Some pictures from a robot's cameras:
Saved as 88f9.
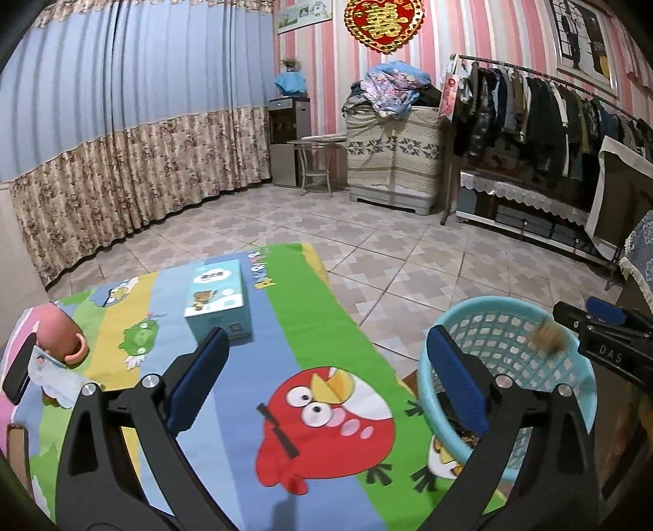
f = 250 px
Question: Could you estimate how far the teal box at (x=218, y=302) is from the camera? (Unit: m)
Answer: 0.26

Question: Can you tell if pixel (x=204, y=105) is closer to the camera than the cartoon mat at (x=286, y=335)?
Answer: No

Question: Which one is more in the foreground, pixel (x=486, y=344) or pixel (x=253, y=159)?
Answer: pixel (x=486, y=344)

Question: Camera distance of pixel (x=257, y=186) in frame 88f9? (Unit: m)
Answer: 2.82

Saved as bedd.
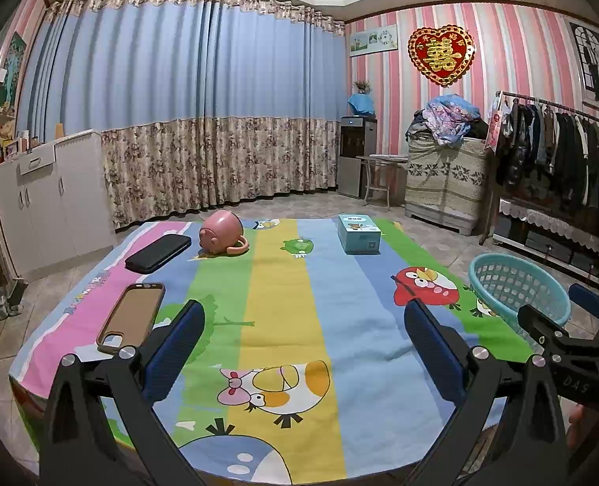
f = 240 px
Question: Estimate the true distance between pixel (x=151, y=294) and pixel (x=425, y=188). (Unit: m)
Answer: 2.29

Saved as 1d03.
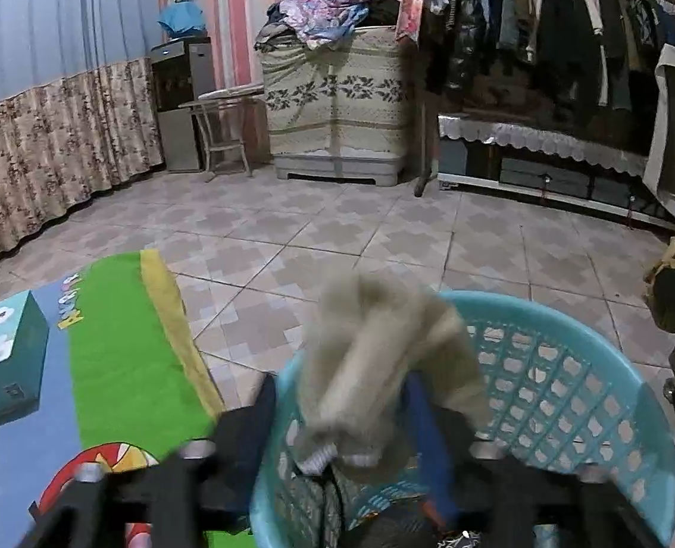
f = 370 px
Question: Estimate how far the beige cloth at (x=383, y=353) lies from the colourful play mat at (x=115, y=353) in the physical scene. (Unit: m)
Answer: 0.24

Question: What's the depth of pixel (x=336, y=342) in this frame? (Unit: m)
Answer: 0.12

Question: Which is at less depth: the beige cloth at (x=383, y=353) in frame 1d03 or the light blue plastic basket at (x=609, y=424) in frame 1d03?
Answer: beige cloth

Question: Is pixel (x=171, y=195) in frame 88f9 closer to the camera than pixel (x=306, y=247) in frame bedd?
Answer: No

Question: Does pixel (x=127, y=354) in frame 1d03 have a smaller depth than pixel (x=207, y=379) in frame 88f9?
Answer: No

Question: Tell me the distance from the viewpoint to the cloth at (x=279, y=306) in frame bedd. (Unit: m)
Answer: 0.33

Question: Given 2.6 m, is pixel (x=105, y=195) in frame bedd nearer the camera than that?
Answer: Yes

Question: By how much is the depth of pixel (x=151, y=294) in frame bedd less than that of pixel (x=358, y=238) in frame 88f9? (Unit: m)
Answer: 1.24

